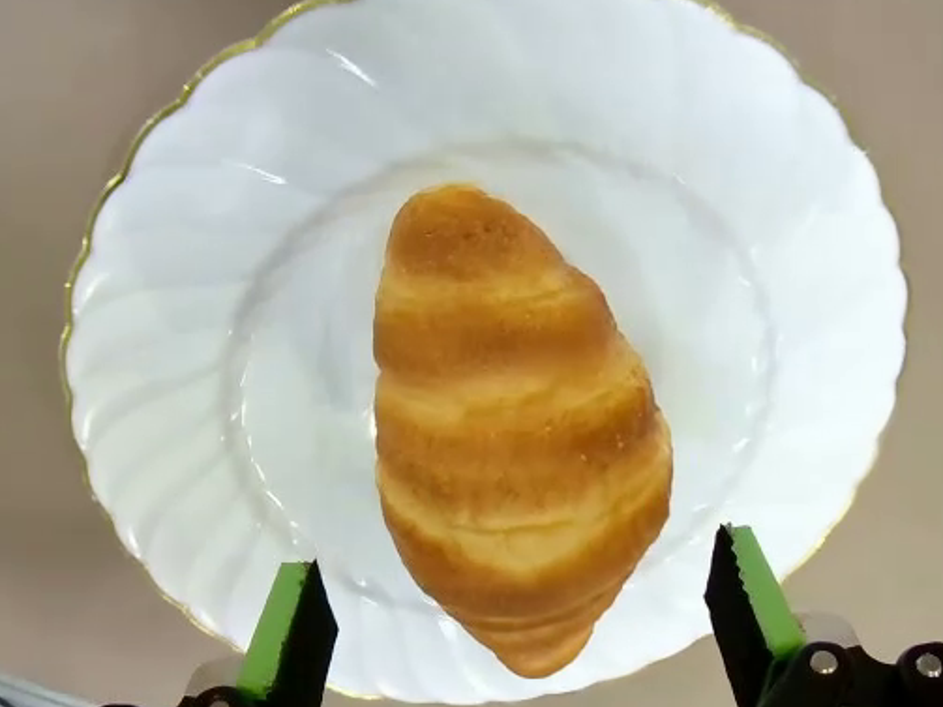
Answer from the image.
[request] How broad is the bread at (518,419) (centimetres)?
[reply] 6.6 cm
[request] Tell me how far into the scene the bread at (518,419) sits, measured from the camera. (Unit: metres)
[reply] 0.130 m
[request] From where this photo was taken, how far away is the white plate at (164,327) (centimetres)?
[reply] 14.5 cm
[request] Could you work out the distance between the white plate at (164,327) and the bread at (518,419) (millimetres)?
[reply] 83 mm
